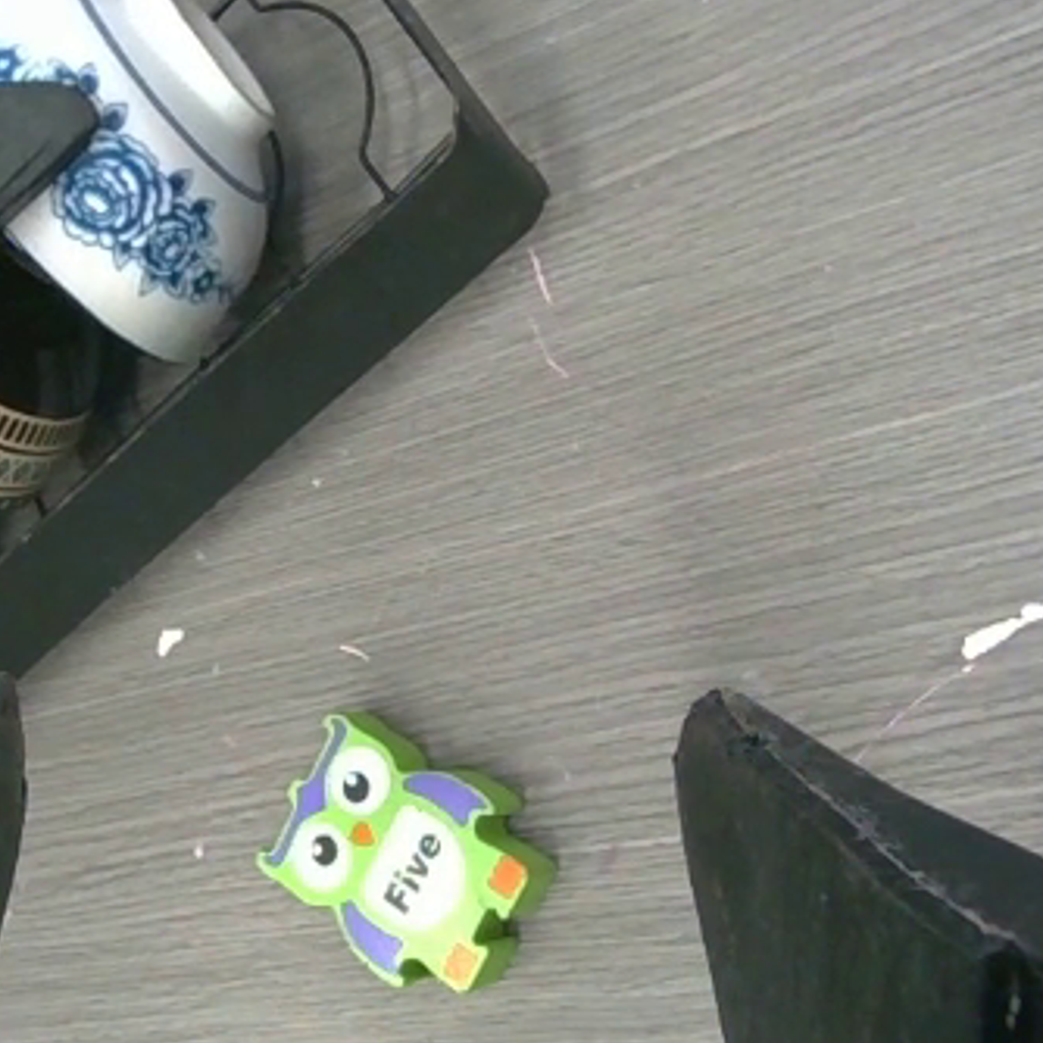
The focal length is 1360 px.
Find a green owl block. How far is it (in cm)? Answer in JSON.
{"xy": [395, 850], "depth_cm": 34.2}
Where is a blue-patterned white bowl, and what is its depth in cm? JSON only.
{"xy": [145, 226], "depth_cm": 31.6}
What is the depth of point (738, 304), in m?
0.334
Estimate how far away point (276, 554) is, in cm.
39.3
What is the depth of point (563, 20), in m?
0.367
